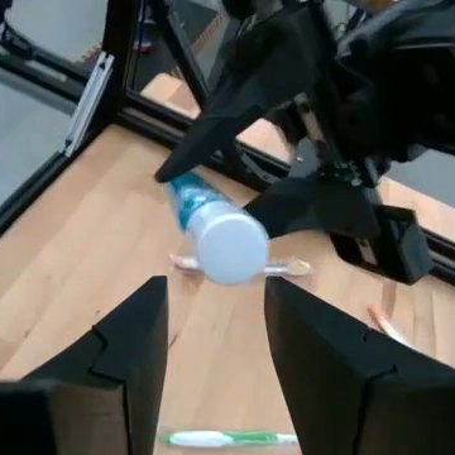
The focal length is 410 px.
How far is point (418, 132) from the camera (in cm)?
17.4
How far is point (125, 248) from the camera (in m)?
0.51
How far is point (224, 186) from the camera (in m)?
0.62
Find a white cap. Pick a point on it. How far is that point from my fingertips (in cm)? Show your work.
Where the fingertips would meet: pixel (222, 294), depth ≈ 10.9 cm
White cap: pixel (230, 235), depth ≈ 12.1 cm
Forward = object depth - fingertip depth = 12.1 - 10.9 = 1.2 cm
Right of the fingertips ≈ 0.4 cm
Down from the fingertips ≈ -1.5 cm
Distance = √(forward² + right² + down²) = √(1.2² + 0.4² + (-1.5)²) = 2.0 cm
